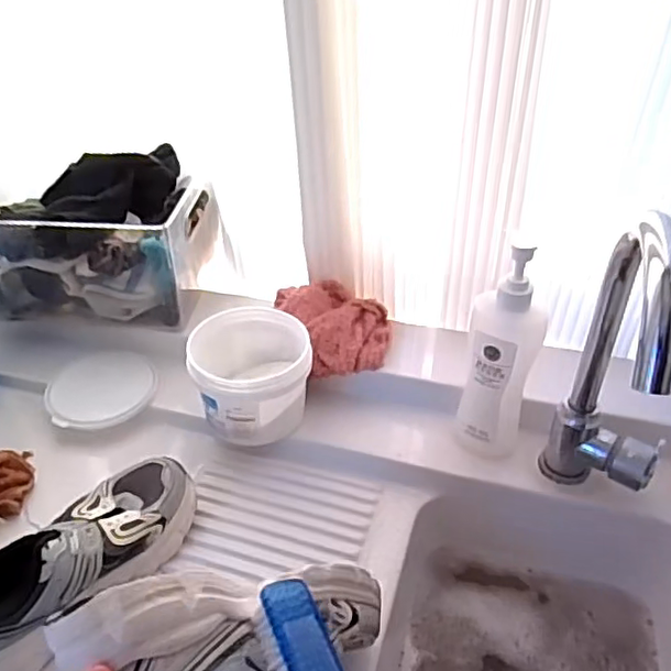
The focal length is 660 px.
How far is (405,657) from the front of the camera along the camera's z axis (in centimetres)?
59.5

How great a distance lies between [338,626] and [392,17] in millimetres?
487

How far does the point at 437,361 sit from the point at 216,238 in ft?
1.089

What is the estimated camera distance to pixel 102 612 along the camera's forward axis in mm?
348

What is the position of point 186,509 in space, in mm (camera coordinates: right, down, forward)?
(-138, 162, 597)

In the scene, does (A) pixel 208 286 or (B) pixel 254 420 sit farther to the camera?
(A) pixel 208 286

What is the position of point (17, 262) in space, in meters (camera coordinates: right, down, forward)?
(-0.366, -0.083, 0.755)

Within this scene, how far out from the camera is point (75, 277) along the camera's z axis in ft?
2.460

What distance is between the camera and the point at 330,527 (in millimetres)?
623

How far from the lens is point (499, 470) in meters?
0.662

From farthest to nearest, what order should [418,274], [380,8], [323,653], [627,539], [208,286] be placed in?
[208,286]
[418,274]
[627,539]
[380,8]
[323,653]

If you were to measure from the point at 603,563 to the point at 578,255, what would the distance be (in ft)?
1.012

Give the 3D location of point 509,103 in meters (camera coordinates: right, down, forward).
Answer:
(0.150, -0.198, 0.588)

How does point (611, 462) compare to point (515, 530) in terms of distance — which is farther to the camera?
point (515, 530)

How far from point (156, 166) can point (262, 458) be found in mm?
384

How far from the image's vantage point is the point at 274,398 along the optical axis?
0.638m

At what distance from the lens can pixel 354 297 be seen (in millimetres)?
787

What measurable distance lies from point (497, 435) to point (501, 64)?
330 millimetres

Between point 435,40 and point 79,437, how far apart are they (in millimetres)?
545

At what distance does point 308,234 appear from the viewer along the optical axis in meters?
0.732

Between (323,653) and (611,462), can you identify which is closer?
(323,653)

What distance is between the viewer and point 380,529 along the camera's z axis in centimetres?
61.8

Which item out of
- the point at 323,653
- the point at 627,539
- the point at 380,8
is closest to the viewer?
the point at 323,653
